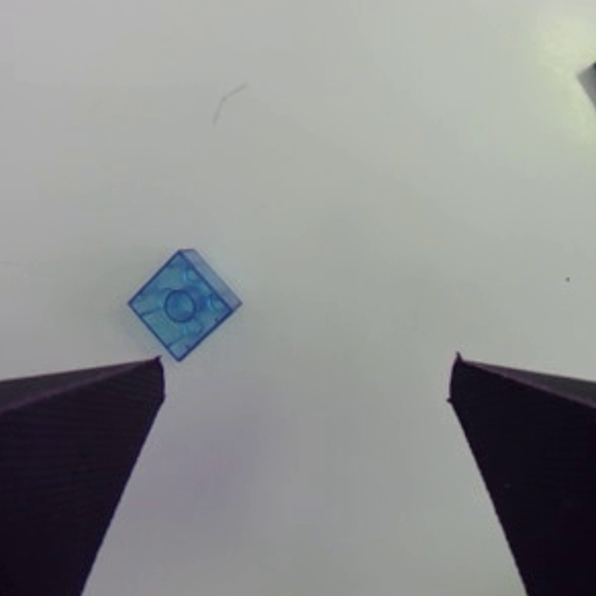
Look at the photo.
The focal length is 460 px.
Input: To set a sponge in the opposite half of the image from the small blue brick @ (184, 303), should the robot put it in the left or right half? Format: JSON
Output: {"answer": "right"}
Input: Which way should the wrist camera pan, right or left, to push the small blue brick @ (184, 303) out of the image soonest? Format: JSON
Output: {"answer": "right"}
